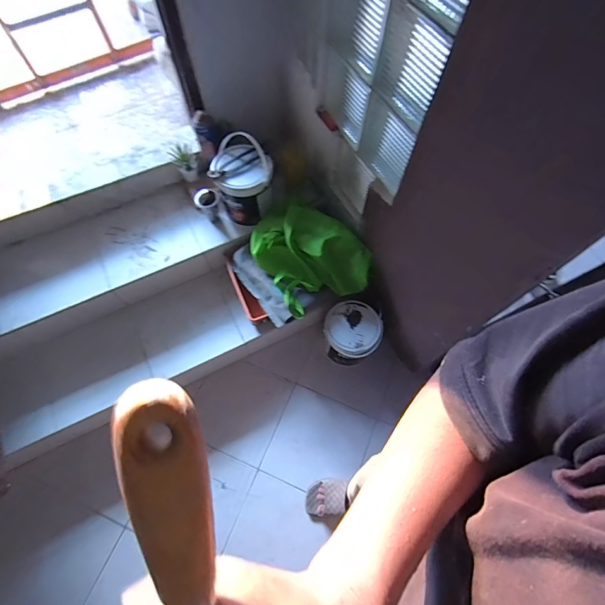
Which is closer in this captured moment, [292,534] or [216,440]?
[292,534]

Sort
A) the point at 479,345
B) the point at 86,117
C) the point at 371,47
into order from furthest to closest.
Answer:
the point at 86,117, the point at 371,47, the point at 479,345

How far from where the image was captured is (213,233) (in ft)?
4.150

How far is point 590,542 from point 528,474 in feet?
0.260

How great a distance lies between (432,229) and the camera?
3.273 feet

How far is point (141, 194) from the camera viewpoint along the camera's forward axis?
1.331 meters

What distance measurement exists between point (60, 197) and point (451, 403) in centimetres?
141.7

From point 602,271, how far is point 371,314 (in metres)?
0.912

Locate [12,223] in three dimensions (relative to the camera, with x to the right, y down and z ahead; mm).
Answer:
(-958, -262, 1195)

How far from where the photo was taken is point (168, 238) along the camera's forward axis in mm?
1253

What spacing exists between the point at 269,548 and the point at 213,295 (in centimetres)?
83.3

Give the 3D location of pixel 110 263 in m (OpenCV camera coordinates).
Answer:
(-0.657, -0.133, 1.238)

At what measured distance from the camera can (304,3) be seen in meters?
0.886

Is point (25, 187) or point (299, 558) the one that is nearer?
point (299, 558)

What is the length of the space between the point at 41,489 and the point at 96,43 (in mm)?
2008

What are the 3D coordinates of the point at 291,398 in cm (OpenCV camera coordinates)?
(-3.9, 34.3, 129.0)

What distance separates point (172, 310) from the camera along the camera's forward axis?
127.2 cm

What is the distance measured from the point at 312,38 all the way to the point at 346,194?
0.429m

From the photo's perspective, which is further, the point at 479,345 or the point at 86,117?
the point at 86,117

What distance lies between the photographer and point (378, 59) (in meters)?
0.789

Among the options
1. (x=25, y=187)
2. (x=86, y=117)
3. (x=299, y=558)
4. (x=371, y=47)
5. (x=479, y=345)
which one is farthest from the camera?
(x=86, y=117)

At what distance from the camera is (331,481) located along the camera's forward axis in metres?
1.164

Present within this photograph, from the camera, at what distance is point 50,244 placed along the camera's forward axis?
123.8cm
